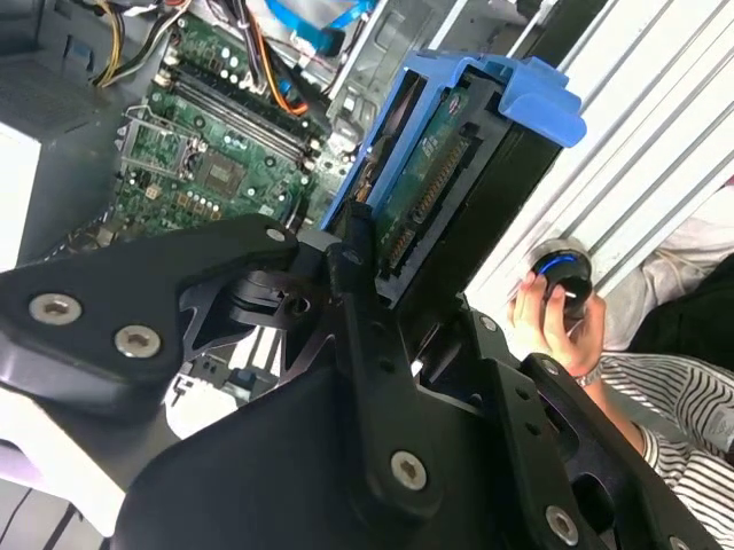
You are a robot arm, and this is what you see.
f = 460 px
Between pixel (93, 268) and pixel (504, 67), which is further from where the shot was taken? I'd go with pixel (504, 67).
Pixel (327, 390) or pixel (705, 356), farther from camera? Pixel (705, 356) lies farther out.
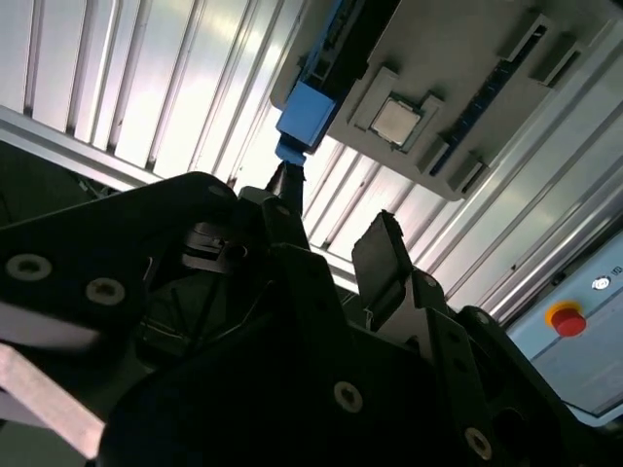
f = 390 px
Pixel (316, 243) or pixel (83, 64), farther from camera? Pixel (316, 243) lies farther out.
